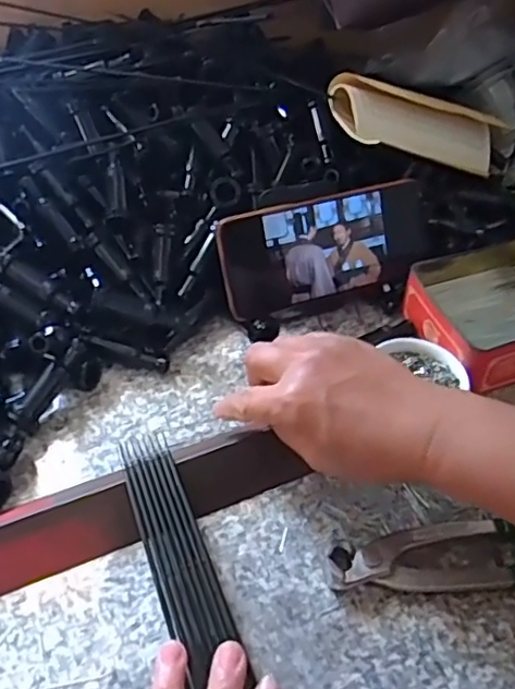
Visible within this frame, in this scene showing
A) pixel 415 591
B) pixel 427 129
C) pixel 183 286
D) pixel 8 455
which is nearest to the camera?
pixel 415 591

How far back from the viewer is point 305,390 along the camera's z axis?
35.4 centimetres

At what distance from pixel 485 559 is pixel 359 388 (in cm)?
13.7

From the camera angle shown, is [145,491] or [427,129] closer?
[145,491]

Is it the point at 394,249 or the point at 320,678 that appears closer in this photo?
the point at 320,678

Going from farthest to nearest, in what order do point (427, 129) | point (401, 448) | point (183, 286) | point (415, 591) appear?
point (427, 129) > point (183, 286) > point (415, 591) > point (401, 448)

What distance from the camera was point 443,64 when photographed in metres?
0.640

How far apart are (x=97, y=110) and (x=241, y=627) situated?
0.411m

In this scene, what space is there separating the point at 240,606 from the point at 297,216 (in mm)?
264

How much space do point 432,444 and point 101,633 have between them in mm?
201

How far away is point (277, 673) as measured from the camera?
35.1cm

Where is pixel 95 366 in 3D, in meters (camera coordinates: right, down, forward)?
(-0.114, 0.015, 0.474)

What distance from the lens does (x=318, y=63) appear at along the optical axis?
2.175ft

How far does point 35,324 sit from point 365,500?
0.255 metres

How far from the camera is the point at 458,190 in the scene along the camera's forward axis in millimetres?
597

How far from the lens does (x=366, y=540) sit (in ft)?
1.310

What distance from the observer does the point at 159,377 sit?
0.485m

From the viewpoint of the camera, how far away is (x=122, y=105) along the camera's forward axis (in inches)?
20.95

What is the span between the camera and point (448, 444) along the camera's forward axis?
33.7cm

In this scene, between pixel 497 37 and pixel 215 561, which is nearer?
pixel 215 561

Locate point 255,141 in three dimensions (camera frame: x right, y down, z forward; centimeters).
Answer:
(-0.2, -17.7, 55.6)

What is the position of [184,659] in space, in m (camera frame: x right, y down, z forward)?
(-0.035, 0.151, 0.334)

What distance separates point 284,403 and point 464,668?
0.543 ft
